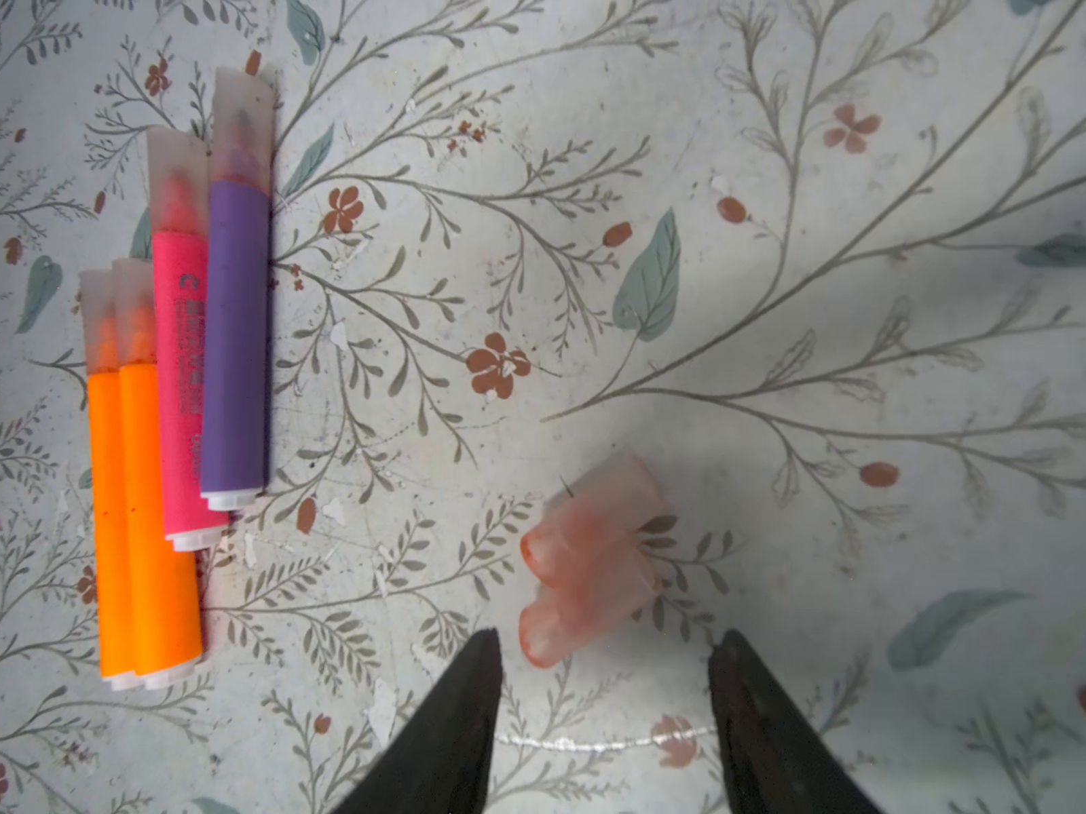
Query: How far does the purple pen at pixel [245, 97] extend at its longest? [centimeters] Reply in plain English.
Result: The overall length of the purple pen at pixel [245, 97] works out to 13.5 centimeters.
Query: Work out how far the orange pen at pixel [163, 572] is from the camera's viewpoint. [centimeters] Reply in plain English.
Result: The orange pen at pixel [163, 572] is at a depth of 14.7 centimeters.
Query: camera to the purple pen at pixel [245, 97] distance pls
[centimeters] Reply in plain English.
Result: The range from the camera to the purple pen at pixel [245, 97] is 15.1 centimeters.
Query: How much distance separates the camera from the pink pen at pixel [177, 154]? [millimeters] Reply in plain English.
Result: Relative to the camera, the pink pen at pixel [177, 154] sits at a depth of 157 millimeters.
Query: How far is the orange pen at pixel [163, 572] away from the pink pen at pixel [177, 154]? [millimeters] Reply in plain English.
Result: The distance from the orange pen at pixel [163, 572] to the pink pen at pixel [177, 154] is 132 millimeters.
